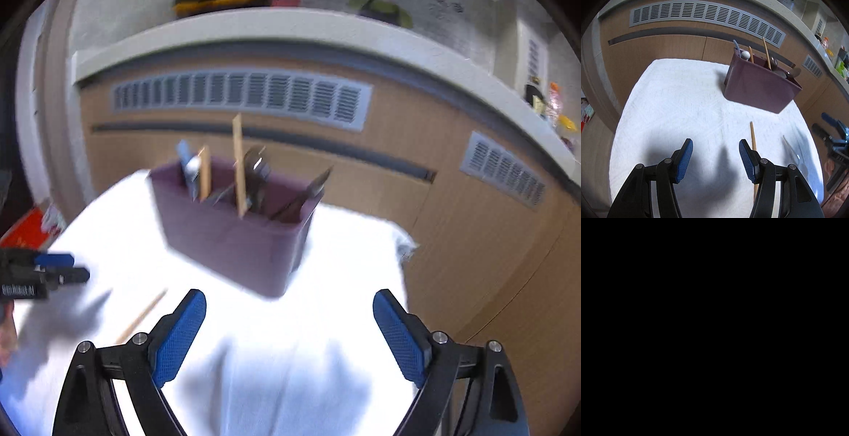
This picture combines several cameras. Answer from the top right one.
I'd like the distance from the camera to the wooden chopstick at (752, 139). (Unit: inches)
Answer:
Approx. 7.3 in
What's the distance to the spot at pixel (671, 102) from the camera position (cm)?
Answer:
Approx. 19.0 cm
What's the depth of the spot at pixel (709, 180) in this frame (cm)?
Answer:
Approx. 12.4 cm
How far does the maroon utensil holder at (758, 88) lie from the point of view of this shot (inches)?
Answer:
Approx. 7.8 in
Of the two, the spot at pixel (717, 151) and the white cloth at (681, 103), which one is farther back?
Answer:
The white cloth at (681, 103)
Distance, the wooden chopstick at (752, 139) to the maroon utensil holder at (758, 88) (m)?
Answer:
Approx. 0.103 m
